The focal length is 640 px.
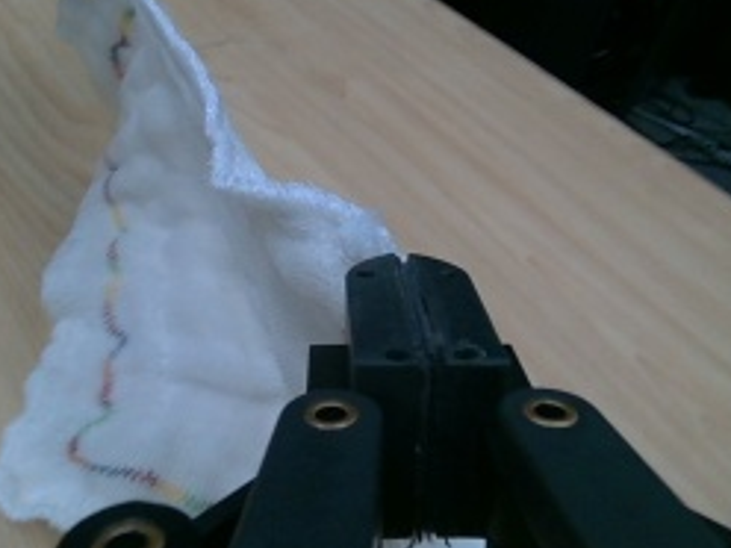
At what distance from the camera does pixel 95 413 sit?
0.737ft

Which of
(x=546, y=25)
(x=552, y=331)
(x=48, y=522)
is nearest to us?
(x=48, y=522)

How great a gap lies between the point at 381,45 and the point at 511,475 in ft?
1.566

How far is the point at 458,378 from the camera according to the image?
7.8cm

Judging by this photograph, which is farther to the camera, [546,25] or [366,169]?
[546,25]

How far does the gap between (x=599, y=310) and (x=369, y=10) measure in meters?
0.339

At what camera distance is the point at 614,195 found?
1.364 ft

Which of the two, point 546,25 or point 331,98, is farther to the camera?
point 546,25

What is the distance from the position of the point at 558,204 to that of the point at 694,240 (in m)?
0.086

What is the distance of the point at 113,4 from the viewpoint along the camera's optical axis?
0.729 ft

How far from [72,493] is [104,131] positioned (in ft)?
0.734

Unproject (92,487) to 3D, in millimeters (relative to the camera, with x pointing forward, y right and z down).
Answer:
(212, -91, 71)

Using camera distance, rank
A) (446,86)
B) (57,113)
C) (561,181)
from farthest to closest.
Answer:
(446,86) > (561,181) > (57,113)

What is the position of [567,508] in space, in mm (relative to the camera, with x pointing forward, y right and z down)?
(56, 17, 20)

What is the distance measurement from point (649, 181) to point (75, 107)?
37.3 centimetres

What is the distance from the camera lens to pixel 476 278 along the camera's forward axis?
0.337 metres

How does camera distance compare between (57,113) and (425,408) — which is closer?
(425,408)

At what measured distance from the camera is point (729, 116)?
1.984m

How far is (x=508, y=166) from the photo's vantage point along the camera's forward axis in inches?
16.37

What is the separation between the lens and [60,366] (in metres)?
0.237

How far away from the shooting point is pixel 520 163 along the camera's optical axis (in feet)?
1.379

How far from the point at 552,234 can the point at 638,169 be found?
0.115 metres

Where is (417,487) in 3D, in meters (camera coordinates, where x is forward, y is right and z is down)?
(0.080, 0.006, 0.026)
